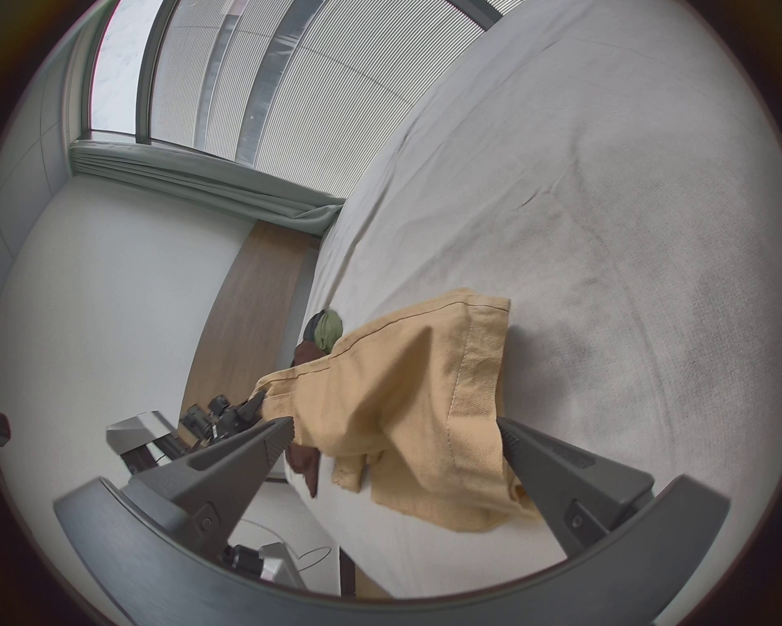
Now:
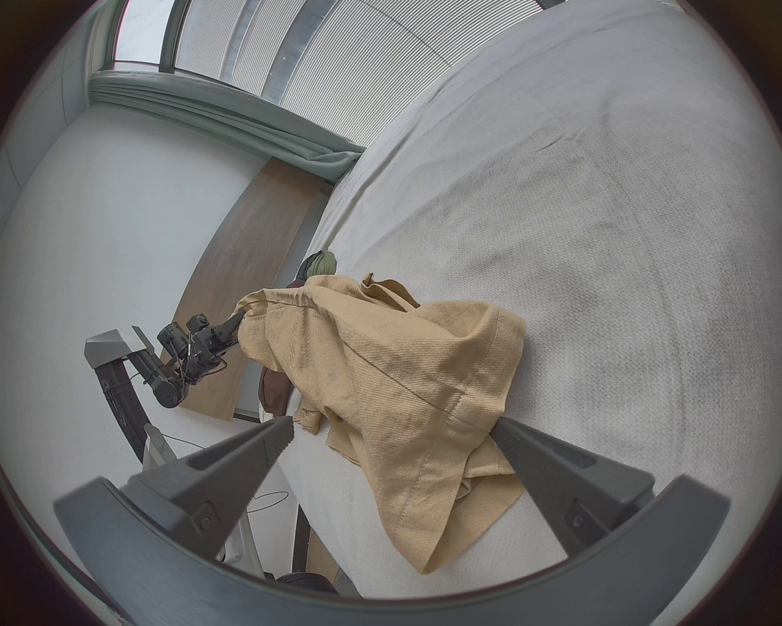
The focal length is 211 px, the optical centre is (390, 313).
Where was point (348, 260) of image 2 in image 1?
[354, 320]
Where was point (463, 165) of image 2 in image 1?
[450, 224]
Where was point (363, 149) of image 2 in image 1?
[343, 201]
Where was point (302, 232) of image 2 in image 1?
[299, 289]
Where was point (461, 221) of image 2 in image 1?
[461, 283]
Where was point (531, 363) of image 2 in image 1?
[545, 409]
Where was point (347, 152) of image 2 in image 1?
[329, 206]
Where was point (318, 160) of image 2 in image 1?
[302, 217]
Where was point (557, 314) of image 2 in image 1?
[560, 366]
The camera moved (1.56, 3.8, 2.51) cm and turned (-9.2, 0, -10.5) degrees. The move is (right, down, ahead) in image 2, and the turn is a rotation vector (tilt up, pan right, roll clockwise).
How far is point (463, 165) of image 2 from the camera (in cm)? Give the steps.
Same point in image 1: (450, 224)
Lens distortion: too large to triangulate
Depth by eye ≈ 22.2 cm
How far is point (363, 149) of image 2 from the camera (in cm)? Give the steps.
Same point in image 1: (343, 201)
Lens distortion: too large to triangulate
Depth by eye ≈ 103.8 cm
